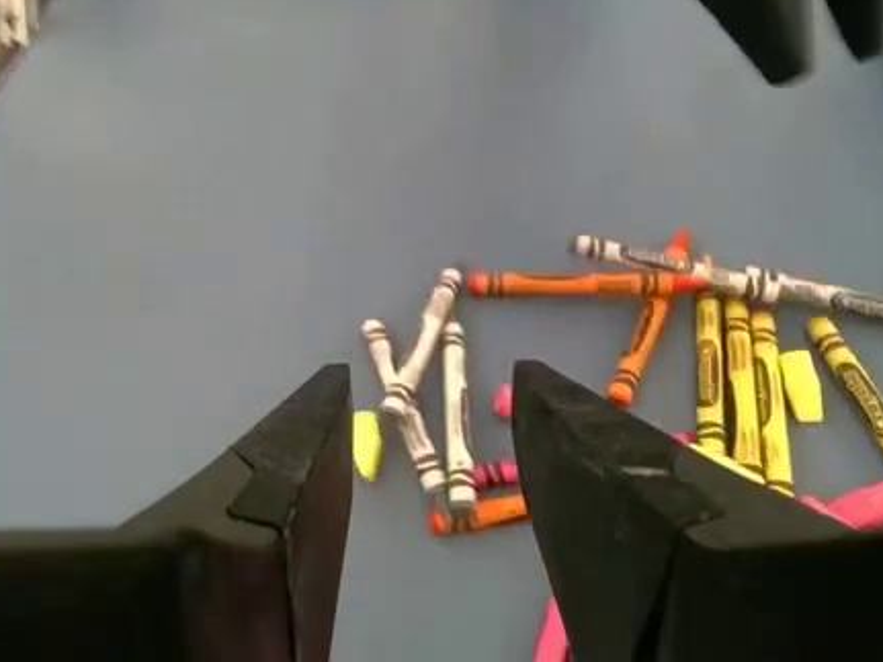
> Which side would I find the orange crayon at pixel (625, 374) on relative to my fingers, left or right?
right
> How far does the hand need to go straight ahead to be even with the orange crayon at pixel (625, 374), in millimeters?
128 mm
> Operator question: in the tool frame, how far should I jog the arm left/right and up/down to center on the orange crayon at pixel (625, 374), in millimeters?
right 87 mm and down 61 mm
